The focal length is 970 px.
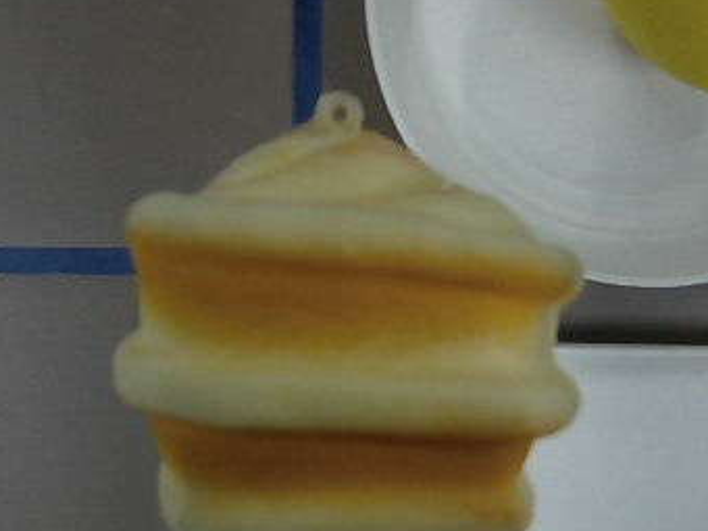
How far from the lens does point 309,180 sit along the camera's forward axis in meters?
0.139

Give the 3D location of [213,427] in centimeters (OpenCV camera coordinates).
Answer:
(-1.9, 2.2, 12.9)

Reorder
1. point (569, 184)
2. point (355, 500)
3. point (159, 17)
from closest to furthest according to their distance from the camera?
point (355, 500) < point (159, 17) < point (569, 184)

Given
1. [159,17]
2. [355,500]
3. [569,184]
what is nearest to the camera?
[355,500]

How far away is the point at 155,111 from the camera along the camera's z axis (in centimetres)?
33.1

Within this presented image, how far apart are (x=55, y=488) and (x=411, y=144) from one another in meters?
0.187

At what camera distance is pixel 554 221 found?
340 mm

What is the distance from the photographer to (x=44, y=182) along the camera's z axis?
333 millimetres

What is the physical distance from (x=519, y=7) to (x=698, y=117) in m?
0.075

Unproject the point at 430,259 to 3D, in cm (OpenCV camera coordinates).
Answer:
(1.0, -0.1, 13.2)

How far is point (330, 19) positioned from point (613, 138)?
0.107 meters

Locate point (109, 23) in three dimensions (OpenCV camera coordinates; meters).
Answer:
(-0.083, -0.082, 0.322)

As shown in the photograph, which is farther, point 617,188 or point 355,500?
point 617,188

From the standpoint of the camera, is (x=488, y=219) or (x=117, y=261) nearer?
(x=488, y=219)

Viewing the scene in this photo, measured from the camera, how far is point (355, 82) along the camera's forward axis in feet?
1.105

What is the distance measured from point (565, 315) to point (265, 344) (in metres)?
0.252

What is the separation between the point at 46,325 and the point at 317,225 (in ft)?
0.792

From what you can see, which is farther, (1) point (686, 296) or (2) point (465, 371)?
(1) point (686, 296)

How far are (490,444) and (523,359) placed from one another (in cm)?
1.3

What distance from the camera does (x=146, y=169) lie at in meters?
0.336

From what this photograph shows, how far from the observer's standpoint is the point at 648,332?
370 millimetres

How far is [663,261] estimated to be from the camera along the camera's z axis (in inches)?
13.50

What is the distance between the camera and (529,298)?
139mm
